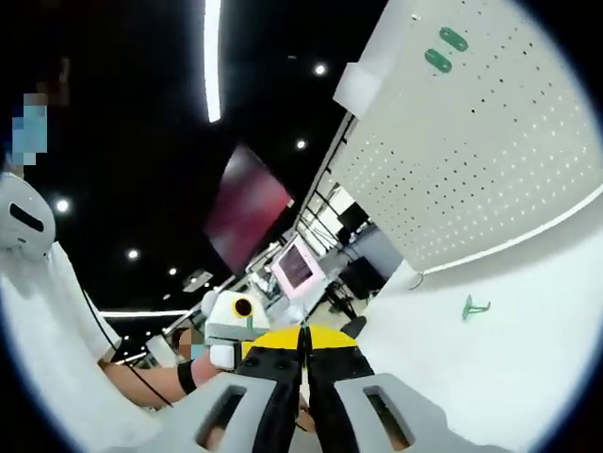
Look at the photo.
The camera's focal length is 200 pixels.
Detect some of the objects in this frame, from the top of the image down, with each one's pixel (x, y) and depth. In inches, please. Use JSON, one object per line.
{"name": "large red screen", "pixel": [250, 199], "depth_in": 30.4}
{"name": "black monitor", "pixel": [353, 217], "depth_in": 115.9}
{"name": "pink framed monitor", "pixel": [296, 270], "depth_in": 35.3}
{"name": "black office chair", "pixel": [352, 328], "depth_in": 18.9}
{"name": "black wristband", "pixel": [187, 382], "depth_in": 7.0}

